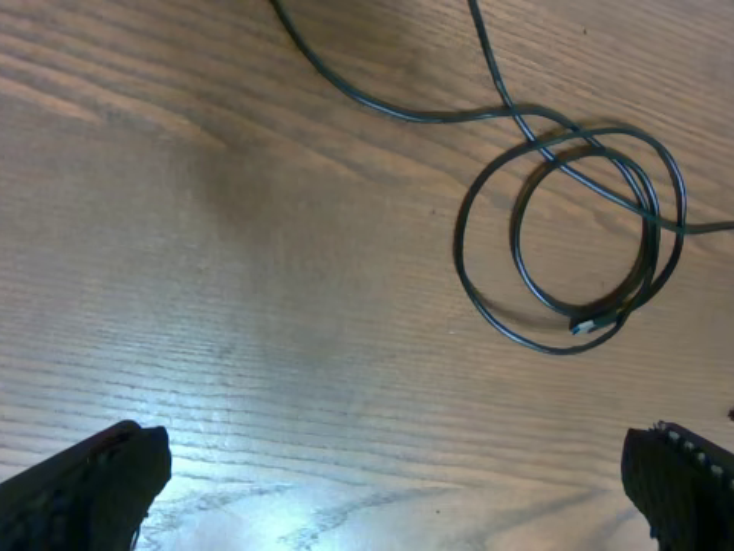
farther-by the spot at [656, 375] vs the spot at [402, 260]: 49 mm.
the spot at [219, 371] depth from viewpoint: 276 mm.
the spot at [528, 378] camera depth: 323 mm.
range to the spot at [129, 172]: 262 mm.
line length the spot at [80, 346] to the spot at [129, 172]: 92 mm.
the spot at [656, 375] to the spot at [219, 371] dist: 302 mm.
